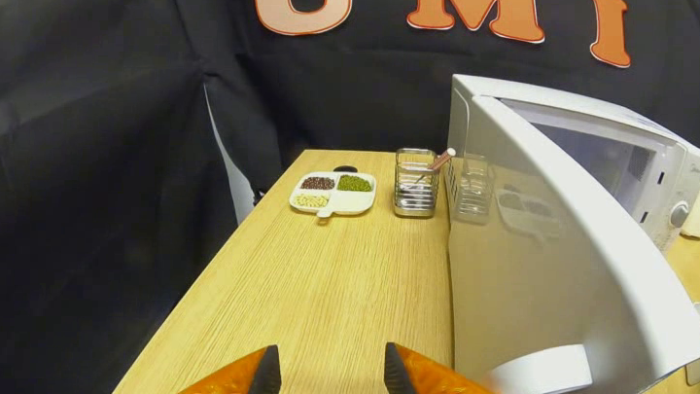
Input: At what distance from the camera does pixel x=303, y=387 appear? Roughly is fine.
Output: 25 cm
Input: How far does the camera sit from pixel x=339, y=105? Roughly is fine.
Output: 86 cm
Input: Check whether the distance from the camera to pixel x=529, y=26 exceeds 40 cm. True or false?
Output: true
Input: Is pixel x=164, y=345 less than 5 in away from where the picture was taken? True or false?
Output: false
